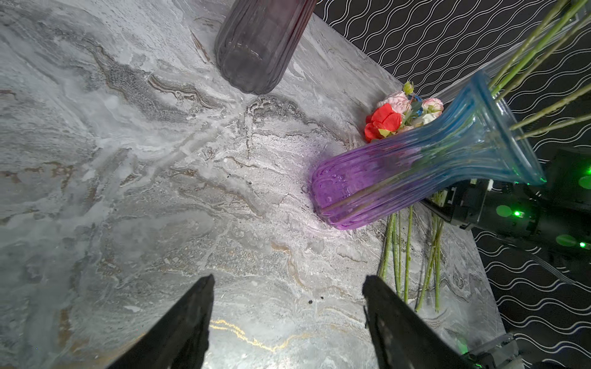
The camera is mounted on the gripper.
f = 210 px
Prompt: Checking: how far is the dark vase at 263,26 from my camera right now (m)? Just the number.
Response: 0.239

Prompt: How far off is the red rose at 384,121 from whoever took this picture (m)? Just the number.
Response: 0.423

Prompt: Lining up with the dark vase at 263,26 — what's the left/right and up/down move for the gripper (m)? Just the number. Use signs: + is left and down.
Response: +0.032, -0.124

